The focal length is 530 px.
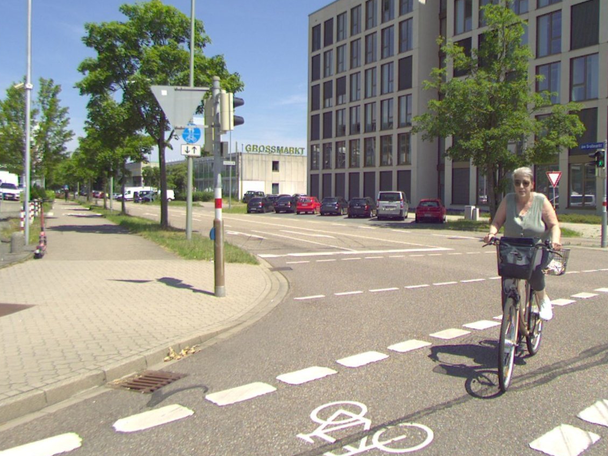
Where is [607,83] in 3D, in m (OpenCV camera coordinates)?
(19.70, -9.01, 33.86)

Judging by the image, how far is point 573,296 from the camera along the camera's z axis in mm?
8086

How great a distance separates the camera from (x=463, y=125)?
91.2 ft

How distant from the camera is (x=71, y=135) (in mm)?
26870

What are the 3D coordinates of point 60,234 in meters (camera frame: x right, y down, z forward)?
(-7.55, 0.20, 16.68)

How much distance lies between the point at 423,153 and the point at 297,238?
33694mm

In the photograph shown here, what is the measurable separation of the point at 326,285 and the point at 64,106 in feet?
71.0

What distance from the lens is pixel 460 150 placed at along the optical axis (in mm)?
28464

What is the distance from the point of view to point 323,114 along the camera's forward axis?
62.9 metres

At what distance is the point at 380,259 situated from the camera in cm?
1306

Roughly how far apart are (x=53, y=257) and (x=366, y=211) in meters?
28.1

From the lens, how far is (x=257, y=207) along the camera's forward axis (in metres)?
47.2

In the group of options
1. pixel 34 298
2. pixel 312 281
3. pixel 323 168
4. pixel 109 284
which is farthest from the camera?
pixel 323 168

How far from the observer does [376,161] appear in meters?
54.4

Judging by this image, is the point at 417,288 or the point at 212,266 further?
the point at 212,266

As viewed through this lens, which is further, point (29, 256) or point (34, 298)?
point (29, 256)

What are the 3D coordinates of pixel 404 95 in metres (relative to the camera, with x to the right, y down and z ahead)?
(9.72, -12.36, 51.12)

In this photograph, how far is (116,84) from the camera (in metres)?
18.3

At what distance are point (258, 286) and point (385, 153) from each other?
155 feet

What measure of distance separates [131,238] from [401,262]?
27.4ft

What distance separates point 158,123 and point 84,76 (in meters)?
2.92

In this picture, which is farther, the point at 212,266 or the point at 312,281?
the point at 212,266

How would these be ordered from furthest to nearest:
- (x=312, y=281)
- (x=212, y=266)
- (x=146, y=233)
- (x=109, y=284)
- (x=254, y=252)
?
(x=146, y=233) > (x=254, y=252) > (x=212, y=266) > (x=312, y=281) > (x=109, y=284)
